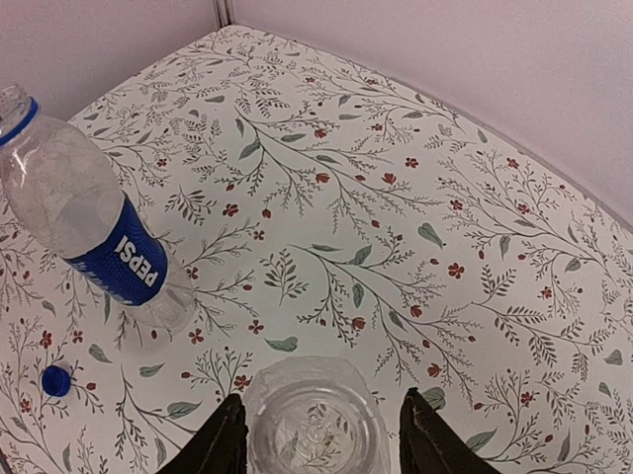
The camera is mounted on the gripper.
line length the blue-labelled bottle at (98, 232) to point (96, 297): 7.2 inches
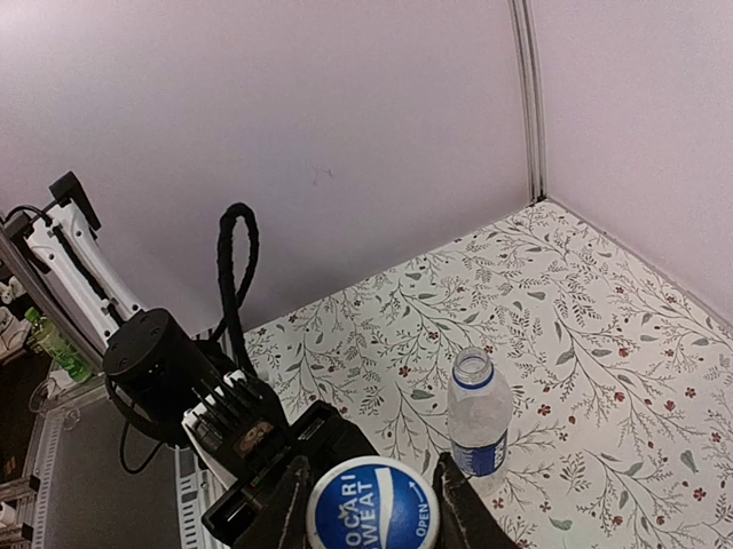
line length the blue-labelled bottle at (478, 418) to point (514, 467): 7.4 inches
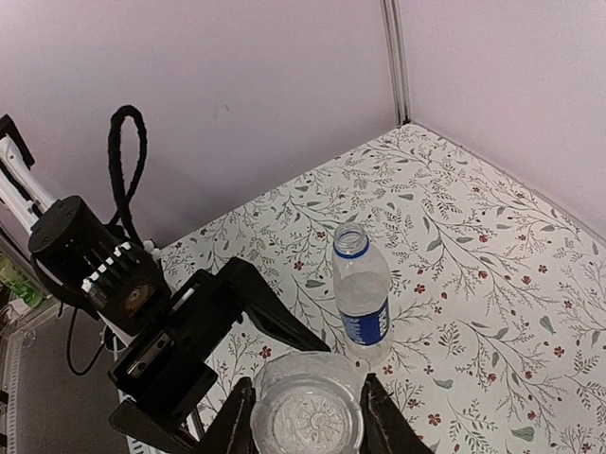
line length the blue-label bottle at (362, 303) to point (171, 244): 20.4 inches
